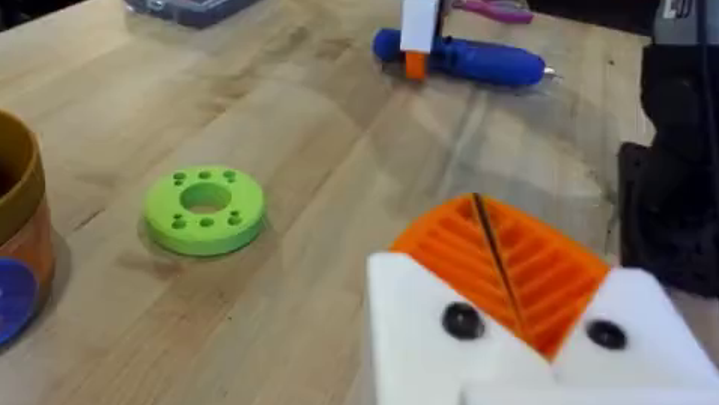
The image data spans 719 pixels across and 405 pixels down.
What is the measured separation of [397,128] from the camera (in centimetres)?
55.8

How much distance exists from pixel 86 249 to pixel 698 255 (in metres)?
0.450

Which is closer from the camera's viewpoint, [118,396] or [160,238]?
[118,396]

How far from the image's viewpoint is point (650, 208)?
45.9 cm

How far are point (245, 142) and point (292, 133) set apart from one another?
1.91 inches

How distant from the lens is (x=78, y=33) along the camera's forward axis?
64.9 cm

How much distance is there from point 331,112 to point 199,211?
20.7 centimetres

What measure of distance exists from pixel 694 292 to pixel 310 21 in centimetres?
57.2

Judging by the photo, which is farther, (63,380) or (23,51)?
(23,51)

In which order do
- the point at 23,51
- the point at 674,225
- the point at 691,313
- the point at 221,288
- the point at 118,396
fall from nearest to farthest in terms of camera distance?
the point at 118,396, the point at 221,288, the point at 691,313, the point at 674,225, the point at 23,51

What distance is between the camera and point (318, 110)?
1.872 feet

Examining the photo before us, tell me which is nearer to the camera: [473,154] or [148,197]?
[148,197]

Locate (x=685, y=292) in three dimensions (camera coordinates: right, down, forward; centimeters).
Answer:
(23.8, 6.6, 41.1)

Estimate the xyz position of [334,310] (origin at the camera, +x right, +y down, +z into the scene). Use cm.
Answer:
(-1.7, 7.1, 36.1)

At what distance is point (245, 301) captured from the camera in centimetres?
35.8

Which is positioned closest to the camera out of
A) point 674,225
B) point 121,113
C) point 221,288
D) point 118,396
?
point 118,396

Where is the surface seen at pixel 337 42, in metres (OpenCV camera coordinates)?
(-0.029, -0.211, 0.718)

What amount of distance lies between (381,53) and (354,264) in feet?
1.175

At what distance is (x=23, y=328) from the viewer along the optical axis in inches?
12.67

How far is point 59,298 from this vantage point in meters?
0.342

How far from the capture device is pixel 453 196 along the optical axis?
47.7 centimetres

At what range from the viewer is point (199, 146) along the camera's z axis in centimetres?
49.2

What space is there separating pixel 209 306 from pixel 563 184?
33.8 centimetres
